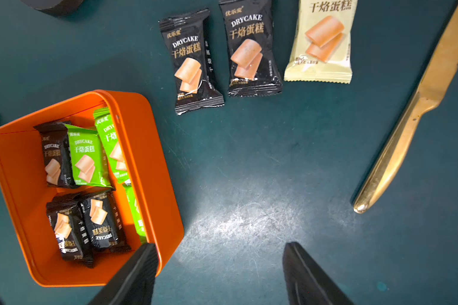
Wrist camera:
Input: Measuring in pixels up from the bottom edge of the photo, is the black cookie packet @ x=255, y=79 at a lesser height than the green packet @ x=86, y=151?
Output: no
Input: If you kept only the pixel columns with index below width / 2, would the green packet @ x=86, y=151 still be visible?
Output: yes
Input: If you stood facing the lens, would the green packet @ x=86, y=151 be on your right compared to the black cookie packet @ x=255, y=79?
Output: yes
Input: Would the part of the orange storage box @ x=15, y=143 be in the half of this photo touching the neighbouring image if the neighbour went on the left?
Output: yes
